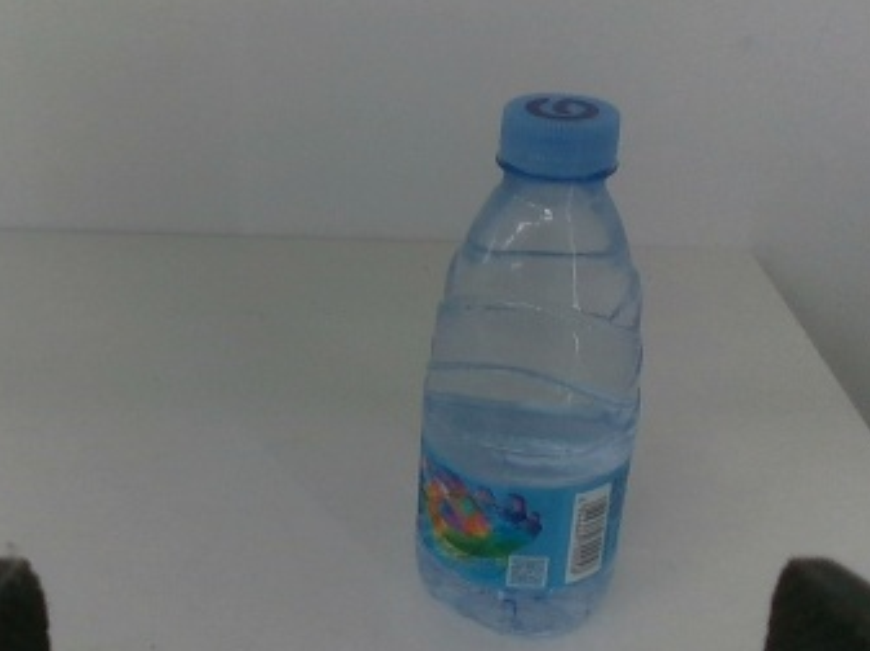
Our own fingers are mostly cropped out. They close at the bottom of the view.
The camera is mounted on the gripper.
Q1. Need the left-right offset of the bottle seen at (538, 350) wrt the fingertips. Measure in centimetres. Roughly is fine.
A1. 5 cm to the right

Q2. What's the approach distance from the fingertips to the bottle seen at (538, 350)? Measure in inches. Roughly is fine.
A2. Approximately 8 in

